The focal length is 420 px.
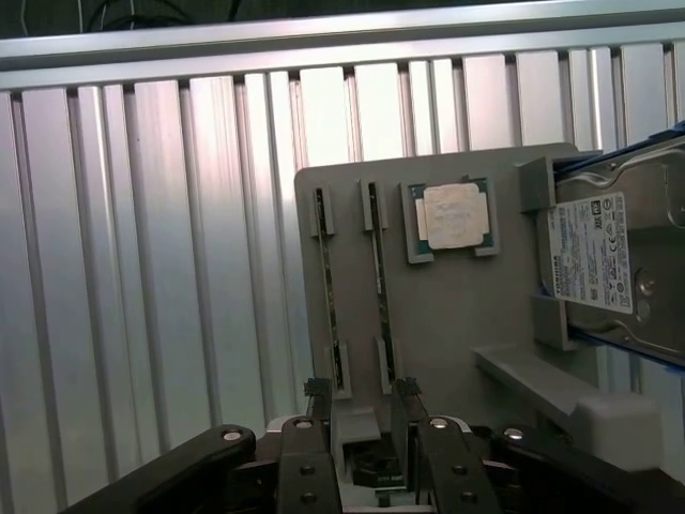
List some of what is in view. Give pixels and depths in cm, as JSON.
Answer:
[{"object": "flat grey plastic fixture tray", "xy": [450, 322], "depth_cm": 30.3}, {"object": "white label", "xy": [617, 257], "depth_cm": 21.6}, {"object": "square silver processor chip", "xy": [452, 214], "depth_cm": 28.8}]

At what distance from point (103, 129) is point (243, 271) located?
0.145 meters

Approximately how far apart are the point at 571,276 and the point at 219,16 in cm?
120.5

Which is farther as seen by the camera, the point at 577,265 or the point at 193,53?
the point at 193,53

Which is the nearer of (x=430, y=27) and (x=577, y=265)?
(x=577, y=265)

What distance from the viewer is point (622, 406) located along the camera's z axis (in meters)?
0.171

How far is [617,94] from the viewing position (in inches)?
12.39

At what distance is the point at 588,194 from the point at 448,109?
12.0 cm

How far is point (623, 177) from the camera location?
20.6 cm

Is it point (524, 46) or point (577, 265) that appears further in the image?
point (524, 46)

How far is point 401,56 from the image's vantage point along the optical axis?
0.306m

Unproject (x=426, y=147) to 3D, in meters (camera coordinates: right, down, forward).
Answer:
(0.062, -0.084, 0.308)

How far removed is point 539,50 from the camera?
0.310m

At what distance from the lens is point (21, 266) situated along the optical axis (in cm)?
30.3

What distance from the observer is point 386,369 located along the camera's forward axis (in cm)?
28.5

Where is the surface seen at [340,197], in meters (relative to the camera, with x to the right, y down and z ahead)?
(0.000, -0.046, 0.299)

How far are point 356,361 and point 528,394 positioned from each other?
4.57 inches

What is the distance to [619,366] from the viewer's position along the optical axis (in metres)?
0.318
